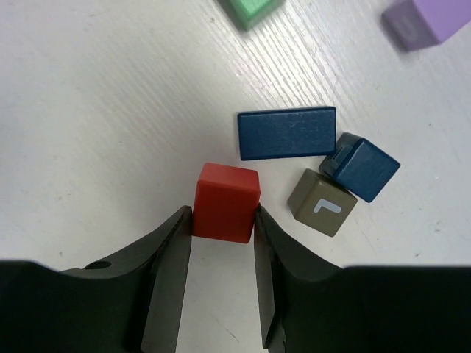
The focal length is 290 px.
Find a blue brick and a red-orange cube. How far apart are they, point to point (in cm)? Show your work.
Blue brick: pixel (290, 132), depth: about 17.6 cm
Red-orange cube: pixel (228, 190), depth: about 13.4 cm
Offset across the image: about 5.0 cm
Depth offset = 17.6 - 13.4 = 4.2 cm
Distance = sqrt(offset across the image^2 + depth offset^2) = sqrt(5.0^2 + 4.2^2) = 6.5 cm
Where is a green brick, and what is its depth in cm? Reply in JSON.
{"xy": [251, 15], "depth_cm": 14.5}
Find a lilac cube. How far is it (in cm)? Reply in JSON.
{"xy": [424, 23], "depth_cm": 14.7}
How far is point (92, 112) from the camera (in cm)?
18.7
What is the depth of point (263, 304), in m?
0.099
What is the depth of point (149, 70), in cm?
17.9
